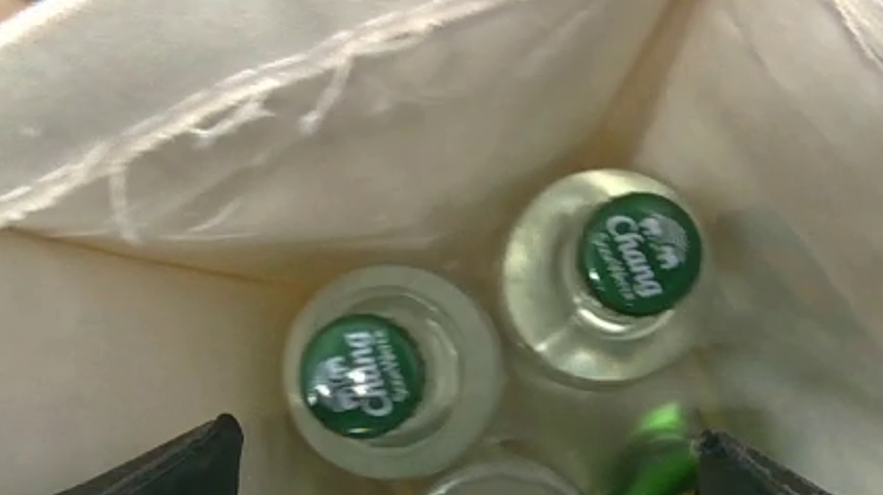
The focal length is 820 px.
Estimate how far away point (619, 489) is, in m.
0.29
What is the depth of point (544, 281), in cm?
20.7
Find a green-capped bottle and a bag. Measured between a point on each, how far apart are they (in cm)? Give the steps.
Green-capped bottle: at (390, 365), depth ~ 17.5 cm
Bag: at (854, 40), depth ~ 11.3 cm
Gap in the image plane ~ 8.6 cm
Depth gap = 17.5 - 11.3 = 6.2 cm
Straight-line distance = sqrt(gap in the image plane**2 + depth gap**2) = sqrt(8.6**2 + 6.2**2) = 10.6 cm
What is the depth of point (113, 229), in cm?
13.2
